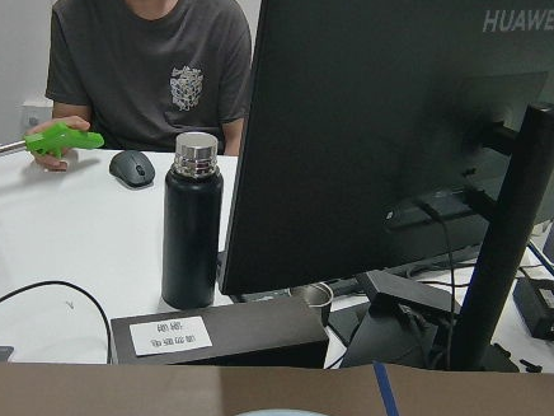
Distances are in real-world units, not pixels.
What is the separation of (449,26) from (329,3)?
126mm

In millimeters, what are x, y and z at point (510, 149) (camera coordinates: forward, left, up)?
(584, -222, 56)

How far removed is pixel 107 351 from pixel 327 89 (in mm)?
400

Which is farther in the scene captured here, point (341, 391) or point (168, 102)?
point (168, 102)

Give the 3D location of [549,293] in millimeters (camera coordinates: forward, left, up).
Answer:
(831, -372, -117)

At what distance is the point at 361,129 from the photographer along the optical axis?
20.83 inches

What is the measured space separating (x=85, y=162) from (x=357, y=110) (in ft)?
2.336

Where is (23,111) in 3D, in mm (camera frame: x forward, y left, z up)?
(2299, 1017, 389)

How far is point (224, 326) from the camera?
2.086 feet

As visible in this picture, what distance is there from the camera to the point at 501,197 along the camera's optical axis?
59.0 centimetres

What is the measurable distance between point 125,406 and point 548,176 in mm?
433

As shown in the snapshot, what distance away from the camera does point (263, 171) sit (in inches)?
19.91

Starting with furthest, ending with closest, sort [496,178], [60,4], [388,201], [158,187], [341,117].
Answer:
[60,4] → [158,187] → [496,178] → [388,201] → [341,117]

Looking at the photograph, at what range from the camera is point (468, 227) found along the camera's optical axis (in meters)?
0.697

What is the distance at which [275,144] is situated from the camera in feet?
1.624

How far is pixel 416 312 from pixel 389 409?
23.5 cm

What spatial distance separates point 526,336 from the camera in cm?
79.7

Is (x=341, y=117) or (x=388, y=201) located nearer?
(x=341, y=117)

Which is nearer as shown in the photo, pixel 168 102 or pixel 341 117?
pixel 341 117

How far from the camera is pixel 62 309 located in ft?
2.364

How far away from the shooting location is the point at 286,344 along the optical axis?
2.042 ft

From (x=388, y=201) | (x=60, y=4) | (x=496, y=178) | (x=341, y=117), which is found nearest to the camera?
(x=341, y=117)

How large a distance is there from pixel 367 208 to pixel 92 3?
952 mm
